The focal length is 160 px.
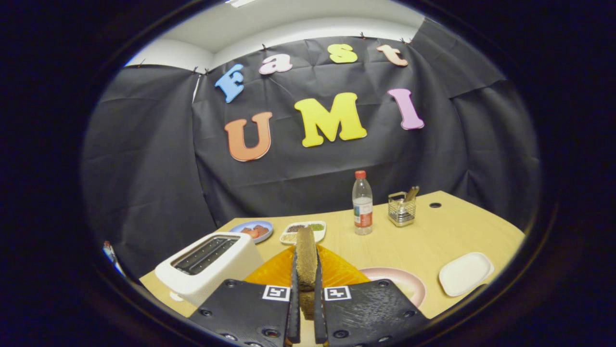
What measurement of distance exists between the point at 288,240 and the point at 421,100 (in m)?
1.147

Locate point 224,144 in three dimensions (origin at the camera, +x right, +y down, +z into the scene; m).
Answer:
(-0.564, -0.231, 0.859)

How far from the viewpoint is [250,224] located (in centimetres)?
64.9

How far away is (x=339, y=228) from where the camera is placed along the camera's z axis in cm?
55.4

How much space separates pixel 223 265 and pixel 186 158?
957mm

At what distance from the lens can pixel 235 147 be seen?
2.810ft

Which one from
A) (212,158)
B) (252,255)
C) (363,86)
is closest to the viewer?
(252,255)

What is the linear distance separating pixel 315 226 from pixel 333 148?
48.6 centimetres

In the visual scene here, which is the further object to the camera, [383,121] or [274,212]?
[274,212]

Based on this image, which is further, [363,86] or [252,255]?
[363,86]

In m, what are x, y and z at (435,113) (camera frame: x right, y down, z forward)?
(0.795, -0.464, 0.677)

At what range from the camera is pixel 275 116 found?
83.7 cm

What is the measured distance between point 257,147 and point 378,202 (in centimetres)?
80.0

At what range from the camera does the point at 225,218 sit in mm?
884

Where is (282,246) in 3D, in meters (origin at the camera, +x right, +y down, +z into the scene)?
(-0.102, 0.277, 0.469)

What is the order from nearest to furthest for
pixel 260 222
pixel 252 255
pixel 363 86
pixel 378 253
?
pixel 252 255 < pixel 378 253 < pixel 260 222 < pixel 363 86

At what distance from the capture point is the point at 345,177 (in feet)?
2.749

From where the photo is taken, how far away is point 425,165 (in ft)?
2.517

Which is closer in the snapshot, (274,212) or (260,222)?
(260,222)

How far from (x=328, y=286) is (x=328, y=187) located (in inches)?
30.92

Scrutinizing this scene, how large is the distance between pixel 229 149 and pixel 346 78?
34.85 inches

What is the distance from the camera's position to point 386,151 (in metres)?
0.793

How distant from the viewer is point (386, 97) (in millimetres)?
744
